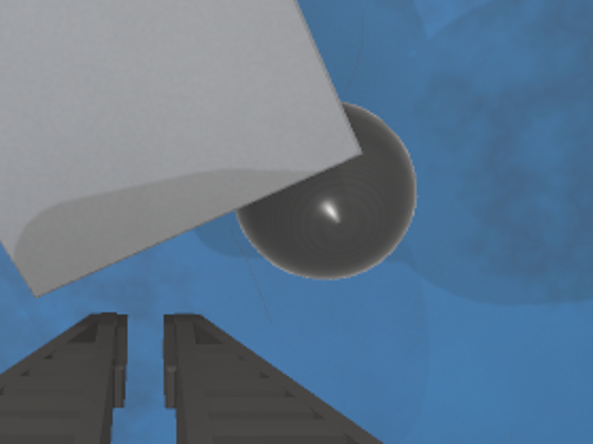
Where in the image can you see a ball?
(339, 209)

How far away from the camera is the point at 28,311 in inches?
7.11

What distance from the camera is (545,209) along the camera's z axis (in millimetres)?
191

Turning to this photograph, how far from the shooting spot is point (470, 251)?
0.193m

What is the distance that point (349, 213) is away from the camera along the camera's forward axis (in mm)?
139

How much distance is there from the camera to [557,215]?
192 millimetres
